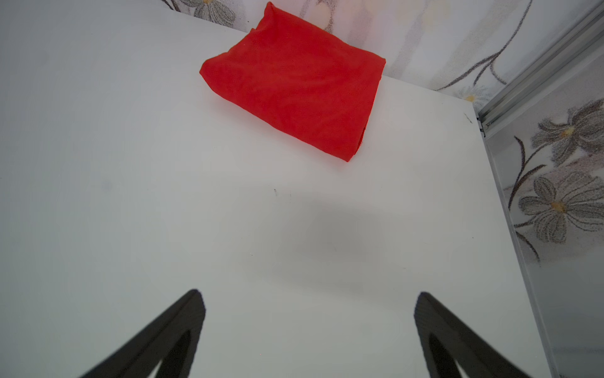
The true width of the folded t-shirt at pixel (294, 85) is 23.3 centimeters.
